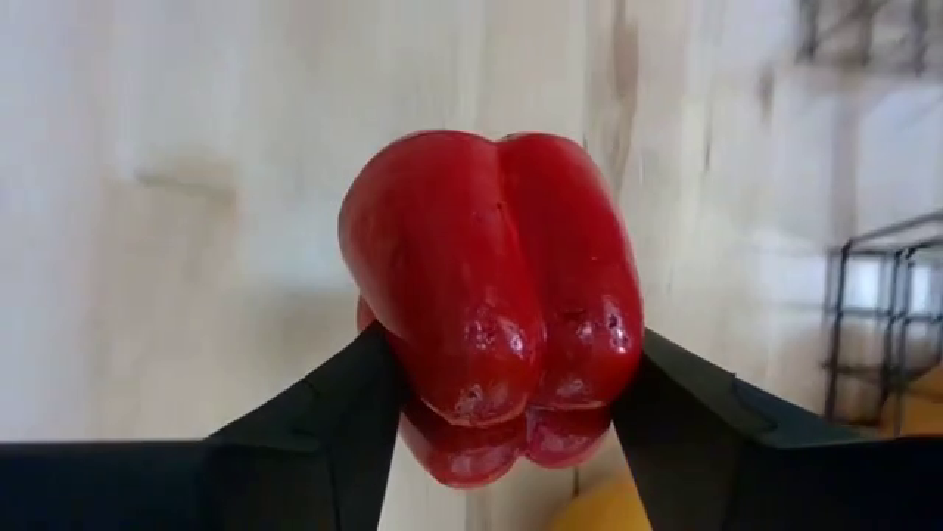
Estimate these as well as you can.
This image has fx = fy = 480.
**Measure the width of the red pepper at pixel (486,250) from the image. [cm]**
4.9 cm

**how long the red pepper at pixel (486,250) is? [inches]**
3.0 in

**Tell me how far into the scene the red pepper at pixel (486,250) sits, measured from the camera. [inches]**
3.5 in

